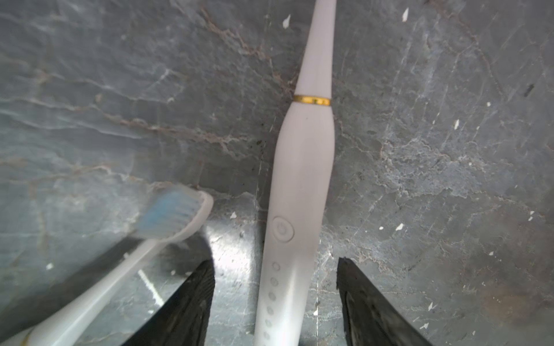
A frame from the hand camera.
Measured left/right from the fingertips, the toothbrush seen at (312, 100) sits 0.5 in right.
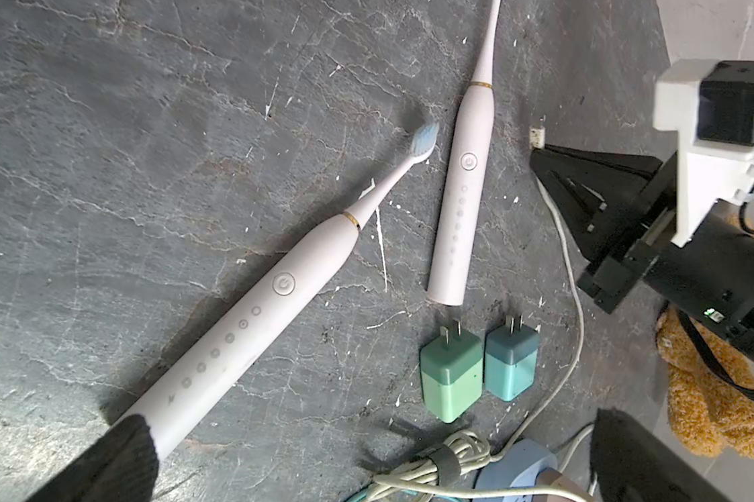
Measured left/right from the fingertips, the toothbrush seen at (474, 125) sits 2.5 in right.
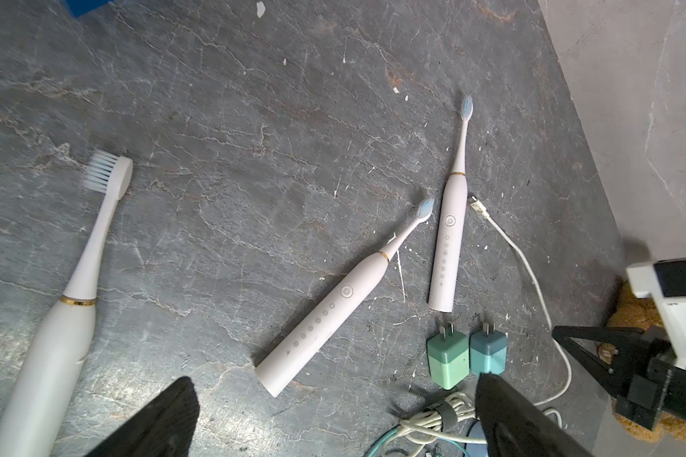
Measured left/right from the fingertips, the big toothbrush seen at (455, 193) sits 4.9 in right.
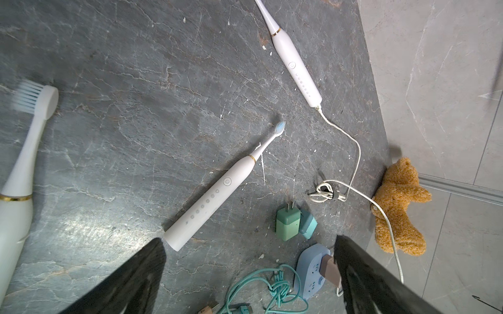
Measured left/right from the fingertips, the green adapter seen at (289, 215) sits 2.6 in right.
